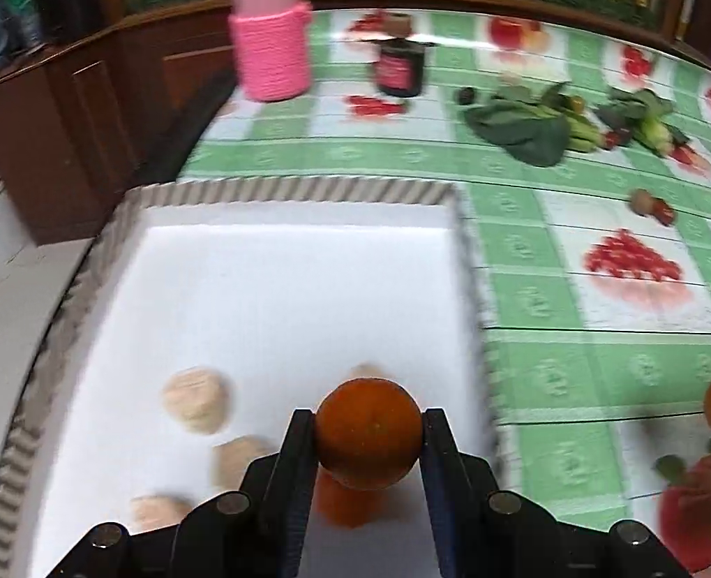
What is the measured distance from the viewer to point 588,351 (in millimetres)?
225

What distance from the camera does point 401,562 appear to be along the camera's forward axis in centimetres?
15.4

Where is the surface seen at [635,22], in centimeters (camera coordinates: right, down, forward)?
(93.1, -91.9, 101.3)

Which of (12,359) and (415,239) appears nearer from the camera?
(415,239)

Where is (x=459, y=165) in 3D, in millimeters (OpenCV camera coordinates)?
(86, -104, 343)

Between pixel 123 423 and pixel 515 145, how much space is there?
1.230 feet

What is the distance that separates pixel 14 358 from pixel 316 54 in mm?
1325

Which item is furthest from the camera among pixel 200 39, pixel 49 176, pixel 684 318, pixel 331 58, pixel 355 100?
pixel 49 176

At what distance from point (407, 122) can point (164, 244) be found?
252mm

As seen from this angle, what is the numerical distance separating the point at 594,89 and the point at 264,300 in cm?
54.1

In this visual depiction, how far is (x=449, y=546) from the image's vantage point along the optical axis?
7.0cm

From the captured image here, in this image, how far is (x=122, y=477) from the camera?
17.6 cm

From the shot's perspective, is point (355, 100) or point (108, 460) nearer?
point (108, 460)

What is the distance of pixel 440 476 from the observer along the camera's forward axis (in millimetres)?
86

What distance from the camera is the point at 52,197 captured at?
1.259 meters

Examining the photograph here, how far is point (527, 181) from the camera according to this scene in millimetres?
334

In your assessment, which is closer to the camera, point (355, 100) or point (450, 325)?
point (450, 325)

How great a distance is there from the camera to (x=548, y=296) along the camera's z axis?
0.252 metres

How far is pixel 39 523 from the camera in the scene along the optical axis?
0.151 metres

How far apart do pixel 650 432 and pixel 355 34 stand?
560mm

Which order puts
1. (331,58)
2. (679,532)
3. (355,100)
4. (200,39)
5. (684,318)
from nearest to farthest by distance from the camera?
(679,532)
(684,318)
(355,100)
(331,58)
(200,39)

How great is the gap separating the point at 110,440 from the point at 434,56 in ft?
1.810

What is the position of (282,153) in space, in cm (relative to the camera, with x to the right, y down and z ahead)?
(-6.4, -11.8, 35.9)
